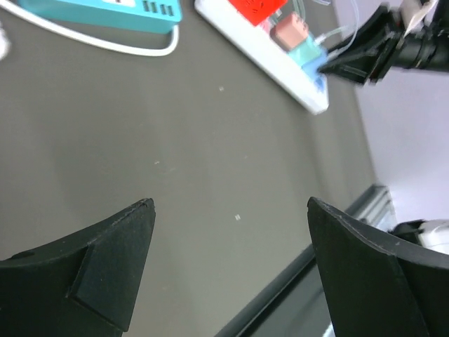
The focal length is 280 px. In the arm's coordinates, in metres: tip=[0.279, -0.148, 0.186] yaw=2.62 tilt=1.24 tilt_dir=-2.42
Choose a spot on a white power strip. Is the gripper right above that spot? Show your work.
White power strip: at (250, 38)
Spot straight below the gripper: (114, 218)
Offset right in the image: about 0.155 m
Offset up in the image: about 0.267 m
Image right, in the arm's axes = (cos(yaw), sin(yaw)) = (cos(2.62), sin(2.62)) = (-0.867, 0.498)
Image up, in the arm's axes = (-sin(yaw), cos(yaw)) = (-0.498, -0.867)
Move = offset right * image right + offset up * image up = 0.155 * (-0.867, 0.498) + 0.267 * (-0.498, -0.867) = (-0.267, -0.154) m
New position = tip + move = (0.279, -0.148) + (-0.267, -0.154) = (0.012, -0.302) m
Length of the move = sqrt((-0.267)^2 + (-0.154)^2) = 0.308 m
Lined up (within 0.02 m)? 0.308 >= 0.02, so no
